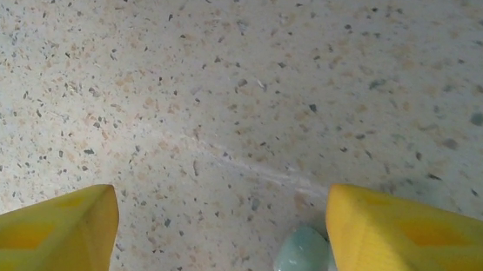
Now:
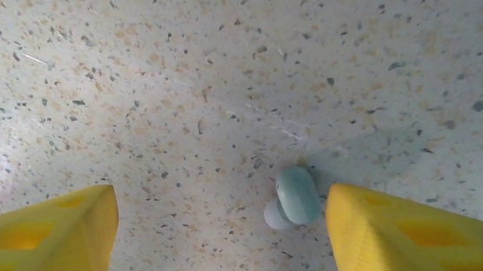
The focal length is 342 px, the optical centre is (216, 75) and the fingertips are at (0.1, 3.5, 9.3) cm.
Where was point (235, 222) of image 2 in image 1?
out of view
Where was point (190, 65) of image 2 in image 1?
[180, 105]
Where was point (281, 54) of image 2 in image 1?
[261, 85]
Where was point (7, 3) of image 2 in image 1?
[32, 66]
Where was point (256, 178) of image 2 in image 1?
[256, 221]
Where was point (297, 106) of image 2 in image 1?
[284, 137]
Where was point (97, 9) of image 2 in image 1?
[100, 63]
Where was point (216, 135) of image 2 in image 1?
[211, 176]
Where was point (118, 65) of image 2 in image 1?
[120, 112]
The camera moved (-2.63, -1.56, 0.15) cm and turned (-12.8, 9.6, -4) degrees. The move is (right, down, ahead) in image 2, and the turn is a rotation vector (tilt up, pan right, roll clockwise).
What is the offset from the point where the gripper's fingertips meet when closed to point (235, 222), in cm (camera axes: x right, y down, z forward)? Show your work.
Same point in image 1: out of view, so can't triangulate
Depth ≈ 14.6 cm
Right of the camera = (x − centre x) × depth ÷ focal length = (235 − 216) × 14.6 ÷ 342 = 0.8 cm
Down from the camera = (y − centre y) × depth ÷ focal length = (222 − 75) × 14.6 ÷ 342 = 6.3 cm
From the fingertips = (right, down, depth) − fingertips = (0.8, 6.3, 14.6) − (0.1, 3.5, 9.3) = (0.7, 2.8, 5.3) cm
Between the fingers? no
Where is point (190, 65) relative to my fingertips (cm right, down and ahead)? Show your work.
Same point in image 1: (180, 105)
Lens distortion: small
Corrected for the turn = (180, 105) rotated by (12.8, -9.6, 4) degrees = (120, 23)
Disparity in x = 120 − 190 = -70 px
Pixels from centre = 120 − 216 = -96 px
Depth = (focal length × move right − pixels from centre × move ahead) ÷ disparity = (342 × (-2.63) − (-96) × 0.15) ÷ (-70) = (-899.46 − (-14.4)) ÷ (-70) = -885.06 ÷ (-70) = 12.6 cm
Right of the camera = (x − centre x) × depth ÷ focal length = (190 − 216) × 12.6 ÷ 342 = -1.0 cm
Down from the camera = (y − centre y) × depth ÷ focal length = (65 − 75) × 12.6 ÷ 342 = -0.4 cm
From the fingertips = (right, down, depth) − fingertips = (-1.0, -0.4, 12.6) − (0.1, 3.5, 9.3) = (-1.1, -3.9, 3.3) cm
Between the fingers? no
